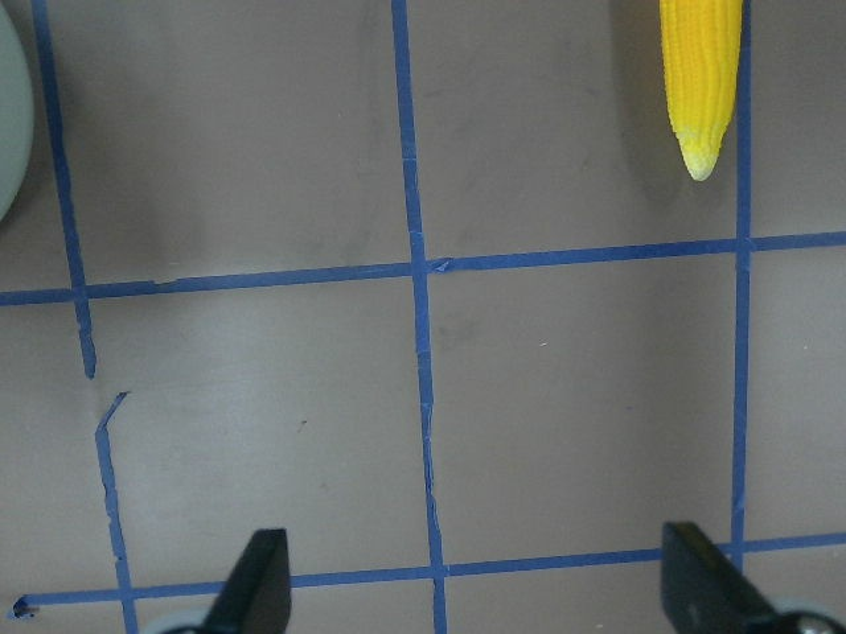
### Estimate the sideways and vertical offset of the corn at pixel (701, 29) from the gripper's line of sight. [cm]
right: 16, up: 21

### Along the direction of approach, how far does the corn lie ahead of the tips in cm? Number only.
25

